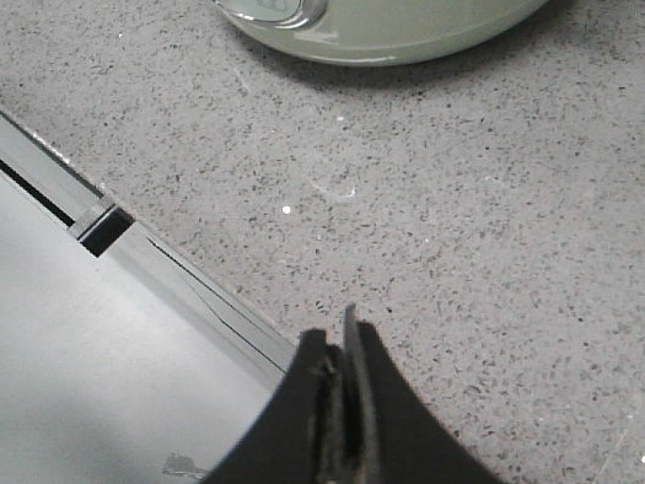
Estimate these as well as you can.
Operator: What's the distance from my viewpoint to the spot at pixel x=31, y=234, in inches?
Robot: about 48.2 in
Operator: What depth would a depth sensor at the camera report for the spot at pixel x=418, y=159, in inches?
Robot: about 12.3 in
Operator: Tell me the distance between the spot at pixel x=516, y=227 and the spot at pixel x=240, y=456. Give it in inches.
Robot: about 9.3 in
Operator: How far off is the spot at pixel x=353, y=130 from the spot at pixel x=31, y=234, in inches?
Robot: about 42.4 in
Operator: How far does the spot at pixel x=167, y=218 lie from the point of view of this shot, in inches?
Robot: about 12.6 in
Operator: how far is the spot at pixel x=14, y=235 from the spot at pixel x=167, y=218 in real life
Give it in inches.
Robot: about 41.4 in
